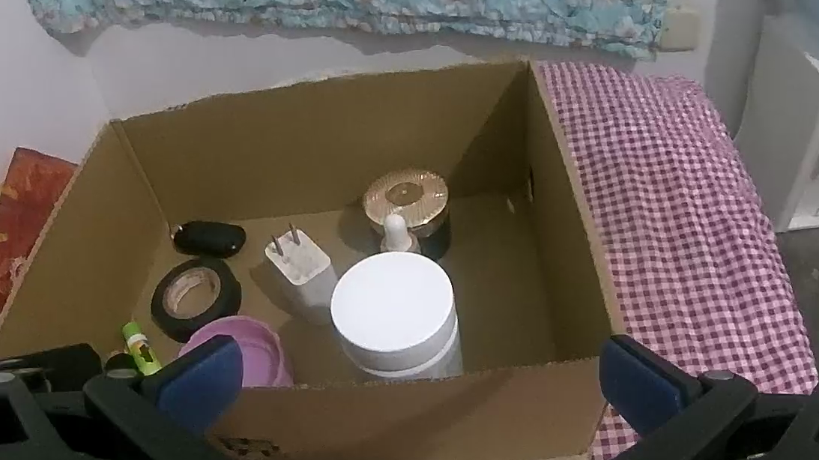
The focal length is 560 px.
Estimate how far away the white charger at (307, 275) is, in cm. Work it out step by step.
Physical span: about 3.1 cm
Opposite edges: (285, 287), (331, 263)
Apparent span = sqrt((331 - 285)^2 + (287 - 263)^2) = 52 px
Depth = focal length * physical span / apparent span = 560 * 3.1 / 52 = 33.4 cm
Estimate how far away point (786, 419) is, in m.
0.07
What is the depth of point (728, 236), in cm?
35.9
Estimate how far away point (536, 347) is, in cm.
32.2
